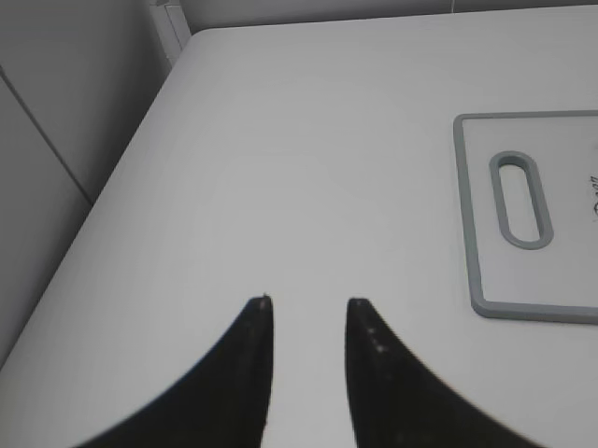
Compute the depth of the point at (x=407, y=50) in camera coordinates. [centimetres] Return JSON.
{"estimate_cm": 57.4}
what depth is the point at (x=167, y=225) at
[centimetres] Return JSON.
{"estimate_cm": 44.7}
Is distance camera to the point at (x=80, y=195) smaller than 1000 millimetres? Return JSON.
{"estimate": true}
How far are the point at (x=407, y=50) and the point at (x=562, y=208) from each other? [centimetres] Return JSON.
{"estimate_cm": 28.5}
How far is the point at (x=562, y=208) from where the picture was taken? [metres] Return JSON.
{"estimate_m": 0.386}
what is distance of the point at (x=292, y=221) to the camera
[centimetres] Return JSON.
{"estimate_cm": 42.7}
